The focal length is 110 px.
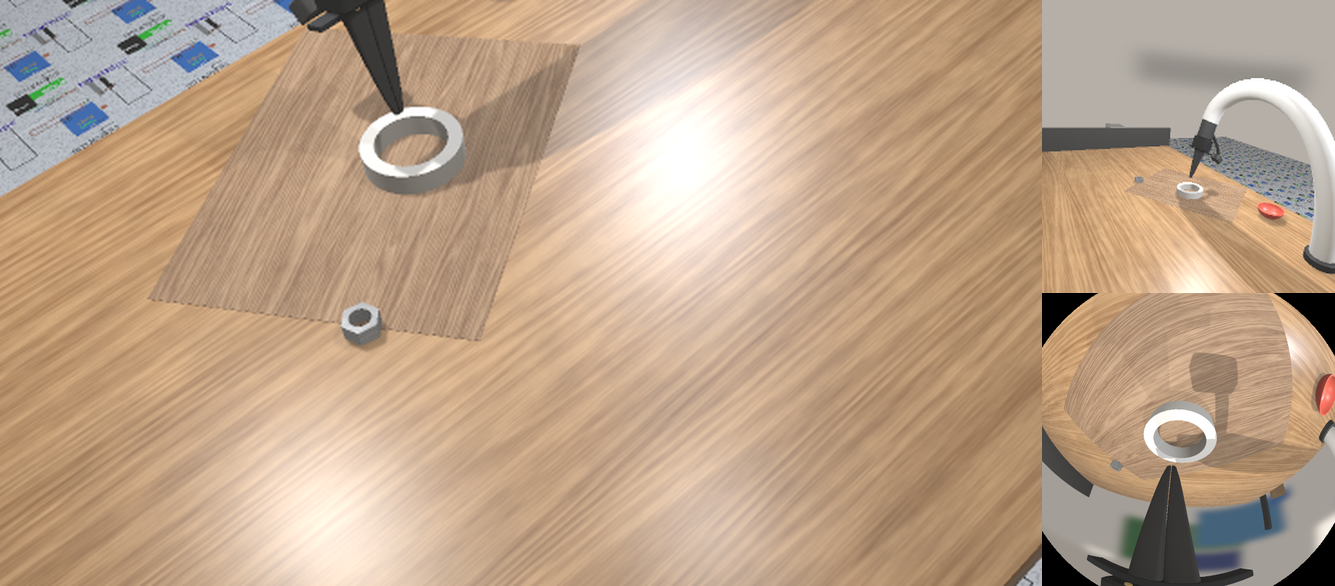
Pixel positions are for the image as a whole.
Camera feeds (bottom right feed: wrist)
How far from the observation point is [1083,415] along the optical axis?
0.454 feet

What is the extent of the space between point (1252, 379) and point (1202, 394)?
6.9 centimetres

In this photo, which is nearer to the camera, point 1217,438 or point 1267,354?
point 1267,354

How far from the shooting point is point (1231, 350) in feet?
0.268

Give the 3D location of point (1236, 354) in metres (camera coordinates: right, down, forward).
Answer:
(0.055, -0.095, 0.084)

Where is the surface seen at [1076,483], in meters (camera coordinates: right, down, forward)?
(-0.783, 0.312, 0.395)

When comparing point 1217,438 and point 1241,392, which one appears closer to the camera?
point 1241,392

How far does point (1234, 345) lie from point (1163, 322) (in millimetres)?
80

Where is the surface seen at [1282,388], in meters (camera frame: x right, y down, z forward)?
(0.141, -0.075, 0.101)

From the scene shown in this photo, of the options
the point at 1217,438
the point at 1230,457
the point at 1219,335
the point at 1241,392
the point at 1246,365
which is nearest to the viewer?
the point at 1219,335

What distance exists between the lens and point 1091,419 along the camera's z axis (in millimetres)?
146

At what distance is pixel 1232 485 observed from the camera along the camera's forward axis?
0.337 m

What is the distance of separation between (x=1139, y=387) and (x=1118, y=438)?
12.1cm

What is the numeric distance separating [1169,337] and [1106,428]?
0.188 meters

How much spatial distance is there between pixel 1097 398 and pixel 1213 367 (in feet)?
0.588

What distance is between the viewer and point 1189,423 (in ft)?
0.514

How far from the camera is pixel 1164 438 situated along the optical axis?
179 millimetres

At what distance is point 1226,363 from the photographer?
9.3cm

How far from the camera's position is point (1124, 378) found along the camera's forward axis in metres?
0.104

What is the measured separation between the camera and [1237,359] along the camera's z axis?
0.088m

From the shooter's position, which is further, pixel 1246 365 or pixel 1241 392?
pixel 1241 392

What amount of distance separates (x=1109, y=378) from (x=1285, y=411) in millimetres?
281

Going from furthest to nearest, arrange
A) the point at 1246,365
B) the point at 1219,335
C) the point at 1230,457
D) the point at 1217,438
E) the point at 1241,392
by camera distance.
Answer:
the point at 1230,457 > the point at 1217,438 > the point at 1241,392 > the point at 1246,365 > the point at 1219,335
